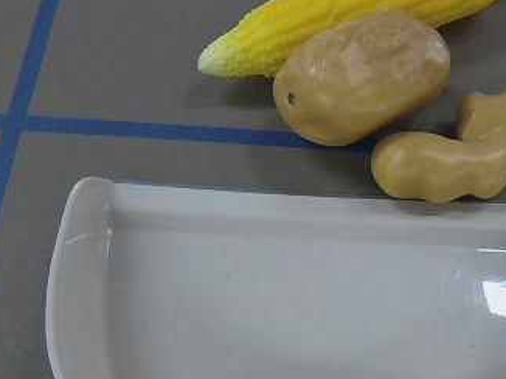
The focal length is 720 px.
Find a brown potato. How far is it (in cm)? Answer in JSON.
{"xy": [367, 72], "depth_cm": 34.2}
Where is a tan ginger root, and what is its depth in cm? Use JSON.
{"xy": [432, 168], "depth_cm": 35.1}
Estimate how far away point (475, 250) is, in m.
0.361
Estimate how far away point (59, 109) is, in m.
0.387
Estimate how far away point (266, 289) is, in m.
0.345
